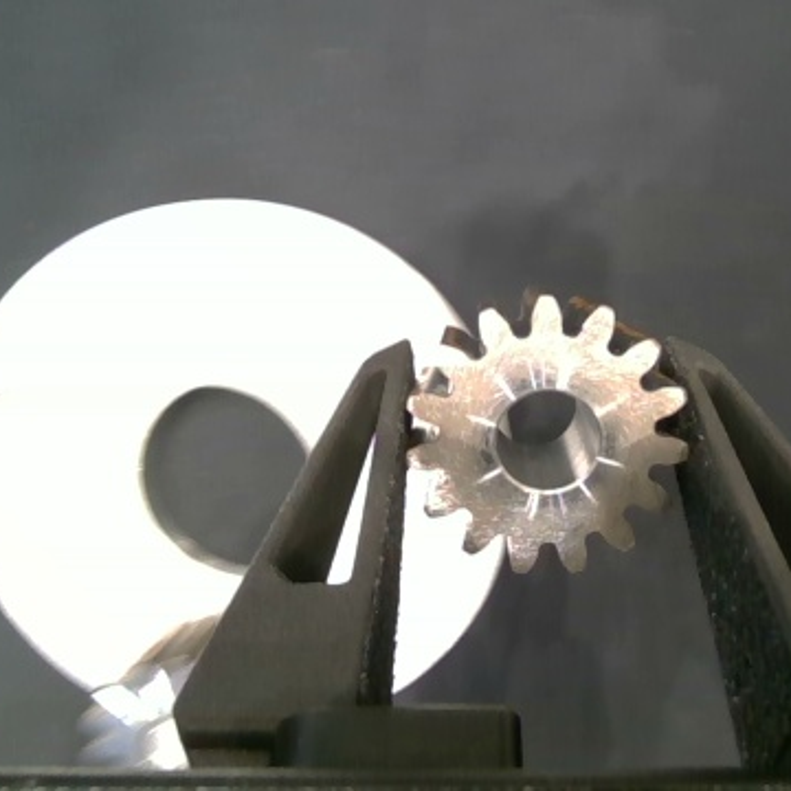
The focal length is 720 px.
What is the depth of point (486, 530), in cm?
10.7
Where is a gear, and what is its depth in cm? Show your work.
Position in the image: (550, 462)
Edge pixels: (455, 366), (647, 509)
Apparent span = √((647 - 455)² + (509 - 366)²) = 239 px
Physical span ≈ 3.5 cm
Distance = focal length · physical span / apparent span = 720 · 3.5 / 239 = 10.5 cm
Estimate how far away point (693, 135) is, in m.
0.166
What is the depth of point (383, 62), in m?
0.168
